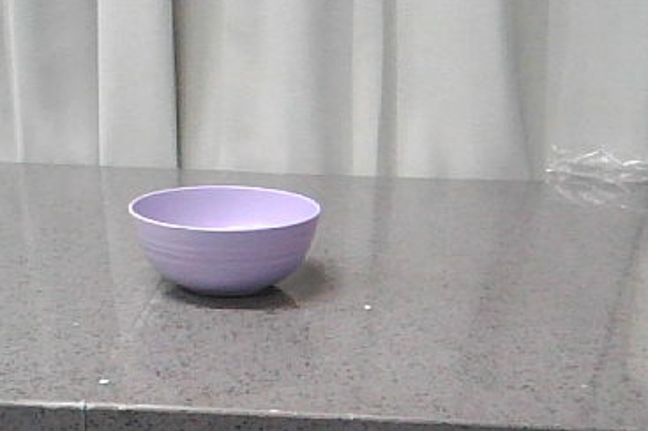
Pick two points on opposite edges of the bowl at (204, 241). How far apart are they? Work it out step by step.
Actual size ≈ 11.3 cm
Edge pixels: (140, 241), (311, 241)
Size in pixels = 311 − 140 = 171 px
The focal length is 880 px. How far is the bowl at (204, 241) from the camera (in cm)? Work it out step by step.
Depth = focal length × actual size ÷ size in pixels = 880 × 11.3 ÷ 171 = 58.2 cm
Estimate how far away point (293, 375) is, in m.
0.486
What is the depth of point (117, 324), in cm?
55.0
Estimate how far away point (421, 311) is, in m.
0.591
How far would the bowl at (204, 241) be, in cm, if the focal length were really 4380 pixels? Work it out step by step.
Depth = focal length × actual size ÷ size in pixels = 4380 × 11.3 ÷ 171 = 289.4 cm
